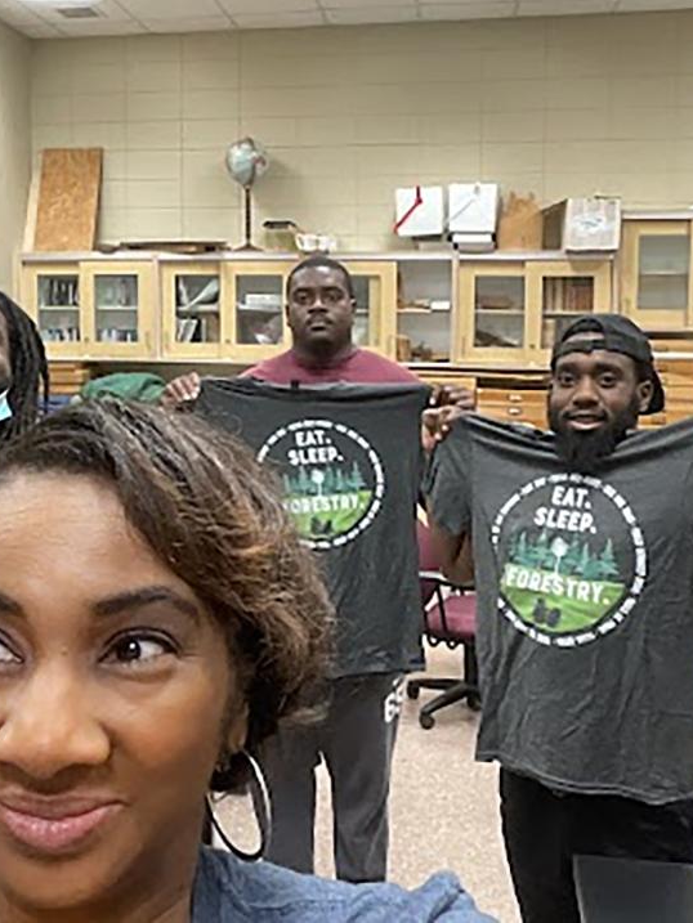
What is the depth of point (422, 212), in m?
5.840
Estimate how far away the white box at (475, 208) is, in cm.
571.5
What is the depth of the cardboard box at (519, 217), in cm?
576.2
